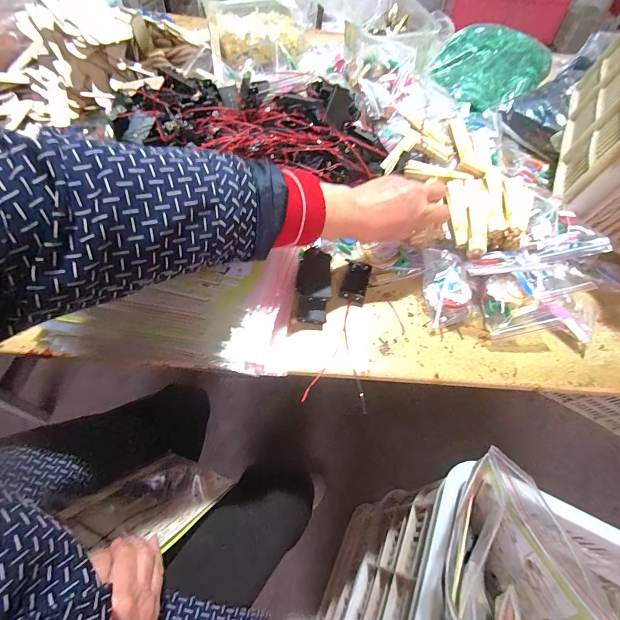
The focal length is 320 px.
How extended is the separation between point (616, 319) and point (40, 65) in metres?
0.996

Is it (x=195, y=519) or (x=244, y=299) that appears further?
(x=195, y=519)

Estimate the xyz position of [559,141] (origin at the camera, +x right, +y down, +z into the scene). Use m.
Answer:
(0.461, -0.312, 0.593)

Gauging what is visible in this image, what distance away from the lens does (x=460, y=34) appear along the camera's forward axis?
29.29 inches

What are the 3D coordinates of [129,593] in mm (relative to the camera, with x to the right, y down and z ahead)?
(-158, 248, 280)

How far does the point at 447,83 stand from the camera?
706mm

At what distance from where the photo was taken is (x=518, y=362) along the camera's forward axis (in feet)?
1.219

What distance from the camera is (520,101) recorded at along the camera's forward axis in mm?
648

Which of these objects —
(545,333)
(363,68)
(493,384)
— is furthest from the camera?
(363,68)

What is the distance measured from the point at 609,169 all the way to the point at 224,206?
47.8cm

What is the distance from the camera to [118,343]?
334 millimetres

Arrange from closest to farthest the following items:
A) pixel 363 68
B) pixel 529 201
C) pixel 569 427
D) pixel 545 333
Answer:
pixel 545 333 → pixel 529 201 → pixel 363 68 → pixel 569 427

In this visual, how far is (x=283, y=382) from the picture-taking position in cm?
107.3

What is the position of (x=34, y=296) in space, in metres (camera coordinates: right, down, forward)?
(-0.166, -0.008, 0.194)

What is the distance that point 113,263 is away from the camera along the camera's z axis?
0.218 metres

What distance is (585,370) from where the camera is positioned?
0.371m

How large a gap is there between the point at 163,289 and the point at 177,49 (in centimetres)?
56.9

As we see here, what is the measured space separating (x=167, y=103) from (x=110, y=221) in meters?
0.412

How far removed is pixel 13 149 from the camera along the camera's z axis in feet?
0.589

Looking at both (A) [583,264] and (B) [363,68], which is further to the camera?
(B) [363,68]

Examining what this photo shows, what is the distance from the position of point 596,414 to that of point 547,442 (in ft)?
0.735

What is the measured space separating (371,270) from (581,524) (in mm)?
388

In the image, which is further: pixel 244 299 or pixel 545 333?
pixel 545 333
